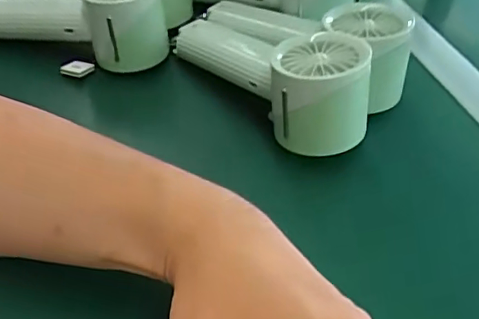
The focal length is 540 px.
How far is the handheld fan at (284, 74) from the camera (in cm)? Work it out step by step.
Edges: (175, 53), (370, 71)
True size ≈ 14.3 cm
Apparent size = √((370 − 175)² + (71 − 53)²) = 196 px
Depth = focal length × true size ÷ apparent size = 540 × 14.3 ÷ 196 = 39.4 cm
